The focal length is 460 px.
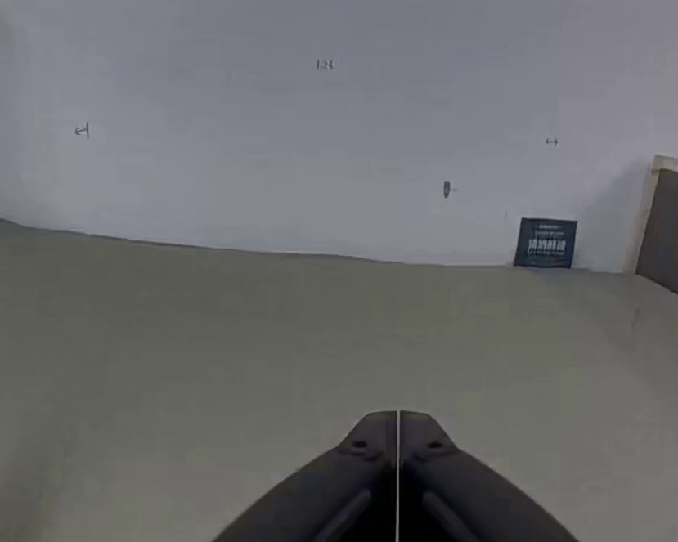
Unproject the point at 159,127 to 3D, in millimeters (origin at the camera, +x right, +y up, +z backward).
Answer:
(-464, 348, -1095)

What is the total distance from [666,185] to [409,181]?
27.86 inches

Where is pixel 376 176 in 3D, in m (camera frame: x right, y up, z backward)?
(0.092, 0.236, -1.139)

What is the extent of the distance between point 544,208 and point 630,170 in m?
0.291

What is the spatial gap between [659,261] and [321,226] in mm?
901

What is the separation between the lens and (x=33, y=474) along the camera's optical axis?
17.49 inches

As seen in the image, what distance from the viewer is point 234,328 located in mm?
810

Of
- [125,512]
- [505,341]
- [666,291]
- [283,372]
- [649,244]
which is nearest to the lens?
[125,512]

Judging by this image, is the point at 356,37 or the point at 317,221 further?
the point at 317,221

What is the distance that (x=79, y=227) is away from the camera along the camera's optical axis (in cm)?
120.2

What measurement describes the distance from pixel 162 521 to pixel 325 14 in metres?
1.038

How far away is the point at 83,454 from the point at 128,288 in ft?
1.526

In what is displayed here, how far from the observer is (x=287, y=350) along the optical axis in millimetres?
758

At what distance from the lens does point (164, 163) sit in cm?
113.0

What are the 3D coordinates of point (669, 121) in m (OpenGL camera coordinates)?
(0.945, 0.413, -1.054)

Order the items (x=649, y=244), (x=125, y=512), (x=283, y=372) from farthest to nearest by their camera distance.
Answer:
(x=649, y=244) → (x=283, y=372) → (x=125, y=512)

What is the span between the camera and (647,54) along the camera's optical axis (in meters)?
0.984

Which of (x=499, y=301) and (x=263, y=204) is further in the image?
(x=263, y=204)

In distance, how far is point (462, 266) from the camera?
4.053 ft

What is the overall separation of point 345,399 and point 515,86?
87.0cm

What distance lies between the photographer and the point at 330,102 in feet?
3.506

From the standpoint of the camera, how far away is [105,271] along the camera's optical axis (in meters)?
0.970

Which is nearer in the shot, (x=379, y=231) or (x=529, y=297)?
(x=529, y=297)
